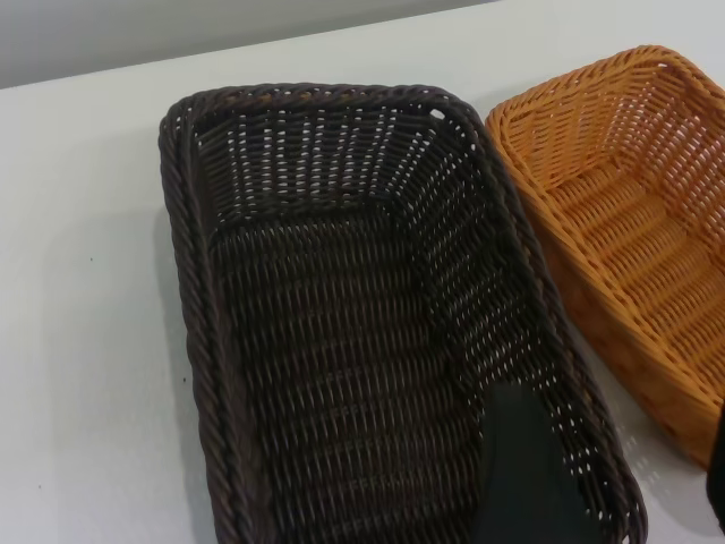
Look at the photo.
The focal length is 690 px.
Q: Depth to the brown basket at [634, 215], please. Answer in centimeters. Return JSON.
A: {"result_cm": 56.0}
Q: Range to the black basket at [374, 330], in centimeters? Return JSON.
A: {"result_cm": 45.9}
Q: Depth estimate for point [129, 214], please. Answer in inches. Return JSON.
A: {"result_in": 18.9}
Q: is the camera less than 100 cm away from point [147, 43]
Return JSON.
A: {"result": true}
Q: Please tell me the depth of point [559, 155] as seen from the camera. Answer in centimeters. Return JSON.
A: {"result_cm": 54.4}
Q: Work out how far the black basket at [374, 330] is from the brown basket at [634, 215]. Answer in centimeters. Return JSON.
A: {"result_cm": 24.8}
